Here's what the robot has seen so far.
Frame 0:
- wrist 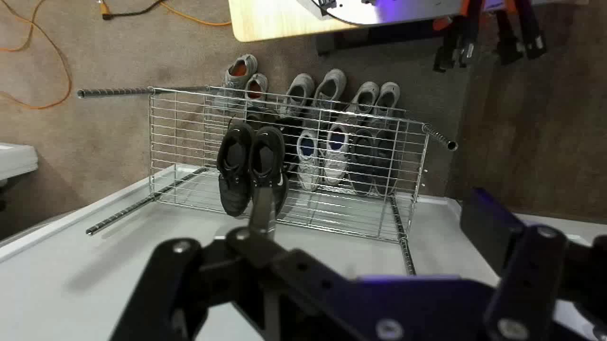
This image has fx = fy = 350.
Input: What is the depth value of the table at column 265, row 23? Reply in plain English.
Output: 40.8 inches from the camera.
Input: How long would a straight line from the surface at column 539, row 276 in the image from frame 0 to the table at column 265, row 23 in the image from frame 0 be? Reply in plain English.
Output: My estimate is 42.2 inches.
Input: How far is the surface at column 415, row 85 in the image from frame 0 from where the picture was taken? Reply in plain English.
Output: Around 63.5 inches.
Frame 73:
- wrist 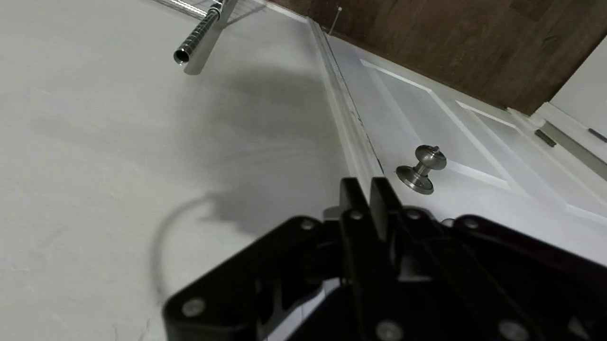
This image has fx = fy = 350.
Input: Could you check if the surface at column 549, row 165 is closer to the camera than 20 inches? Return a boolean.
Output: false
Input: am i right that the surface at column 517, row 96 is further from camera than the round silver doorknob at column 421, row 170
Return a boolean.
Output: true
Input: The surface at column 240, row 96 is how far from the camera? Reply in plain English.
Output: 22.0 inches or so.
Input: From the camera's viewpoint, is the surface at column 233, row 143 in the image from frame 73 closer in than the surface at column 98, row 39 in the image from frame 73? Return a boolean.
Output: true
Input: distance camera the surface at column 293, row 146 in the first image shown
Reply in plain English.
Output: 60.8 inches.
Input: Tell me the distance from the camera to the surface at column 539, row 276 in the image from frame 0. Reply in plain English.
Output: Roughly 3.5 inches.
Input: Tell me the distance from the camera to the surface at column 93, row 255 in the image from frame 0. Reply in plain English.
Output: 40.6 inches from the camera.
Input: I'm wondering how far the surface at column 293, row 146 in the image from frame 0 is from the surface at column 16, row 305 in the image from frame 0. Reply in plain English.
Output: 41.2 inches or so.
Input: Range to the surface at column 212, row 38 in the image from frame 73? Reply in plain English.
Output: The camera is 26.5 inches from the surface at column 212, row 38 in the image from frame 73.
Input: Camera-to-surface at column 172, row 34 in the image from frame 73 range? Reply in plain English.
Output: Its depth is about 25.8 inches.
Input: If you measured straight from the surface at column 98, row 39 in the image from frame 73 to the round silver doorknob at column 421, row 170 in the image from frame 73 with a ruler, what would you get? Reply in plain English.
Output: Around 21.1 inches, point to point.
